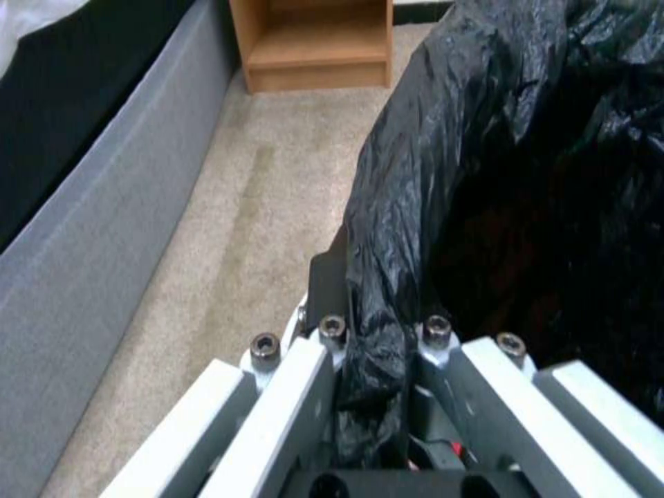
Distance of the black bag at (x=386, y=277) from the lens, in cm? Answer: 9.5 cm
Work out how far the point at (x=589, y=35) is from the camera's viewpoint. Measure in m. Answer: 0.139 m
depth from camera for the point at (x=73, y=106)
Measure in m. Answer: 0.500 m
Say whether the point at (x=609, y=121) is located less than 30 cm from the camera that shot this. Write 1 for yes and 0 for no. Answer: 1
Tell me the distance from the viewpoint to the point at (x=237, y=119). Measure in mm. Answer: 898 mm
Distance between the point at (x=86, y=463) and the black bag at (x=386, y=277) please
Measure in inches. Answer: 21.3 in
